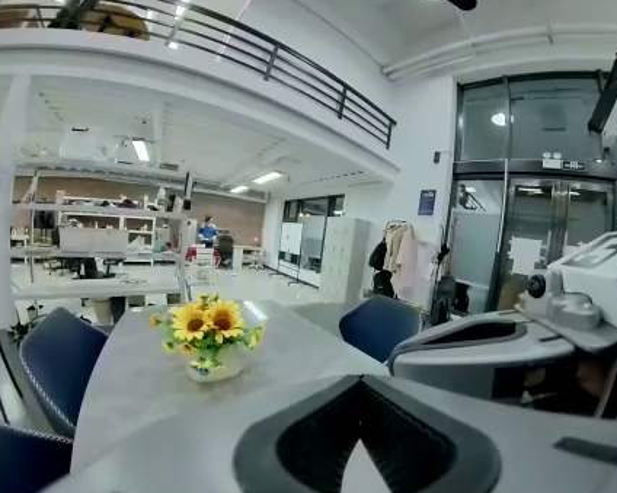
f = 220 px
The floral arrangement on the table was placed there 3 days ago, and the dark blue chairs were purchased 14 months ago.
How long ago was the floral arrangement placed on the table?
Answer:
3 days ago.
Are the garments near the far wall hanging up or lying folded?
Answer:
The garments are hanging up.
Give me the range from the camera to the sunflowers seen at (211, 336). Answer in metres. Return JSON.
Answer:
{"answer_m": 0.40}
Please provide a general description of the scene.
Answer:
The scene shows a bright, high-ceilinged indoor workspace with white walls and an upper level bordered by a dark railing. In the foreground there is a table with dark blue chairs and a floral arrangement, alongside grey and black equipment. Shelving, desks and a person in blue are visible in the background.
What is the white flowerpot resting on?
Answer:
The grey table.
